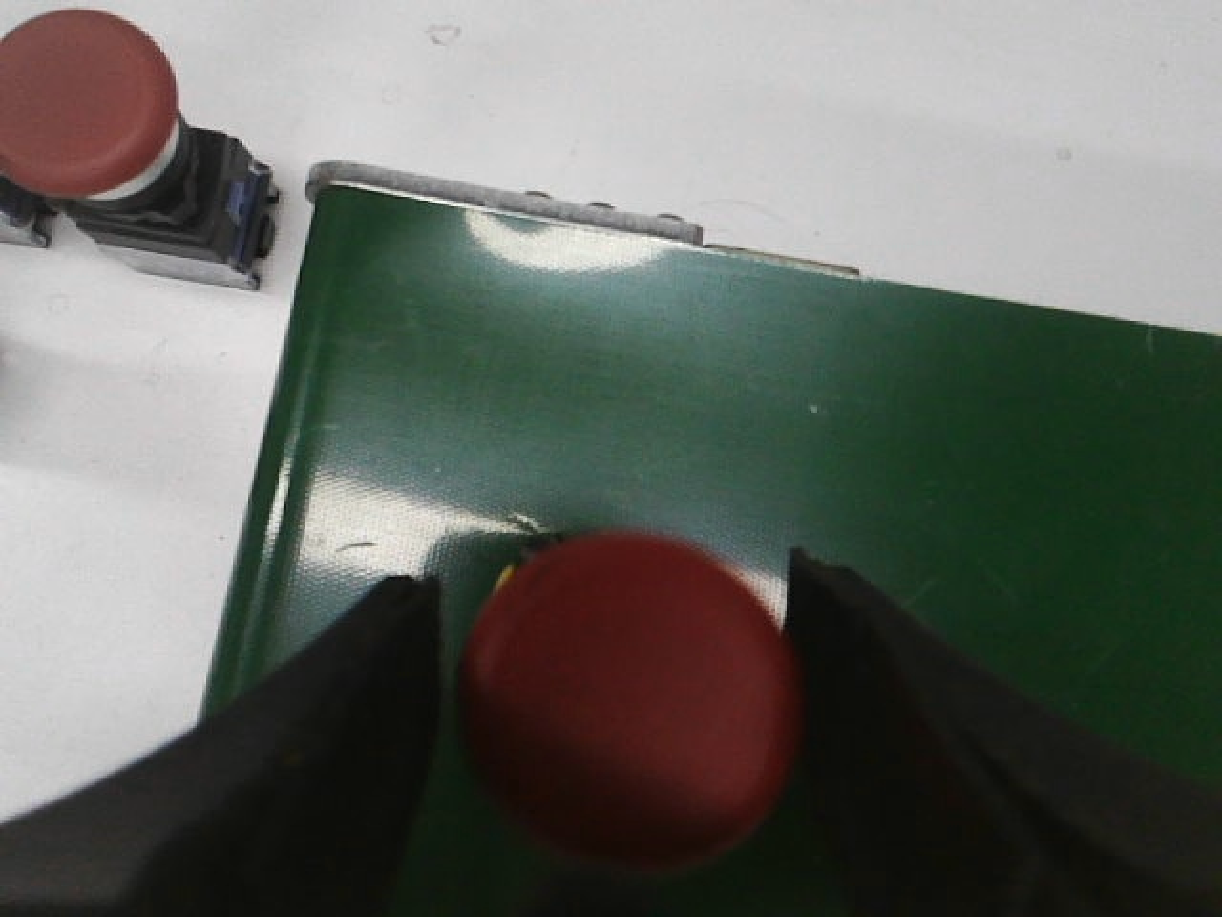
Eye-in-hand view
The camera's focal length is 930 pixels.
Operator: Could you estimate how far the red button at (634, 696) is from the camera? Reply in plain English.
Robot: Close to 100mm.
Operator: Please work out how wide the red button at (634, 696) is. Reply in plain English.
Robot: Best guess: 38mm.
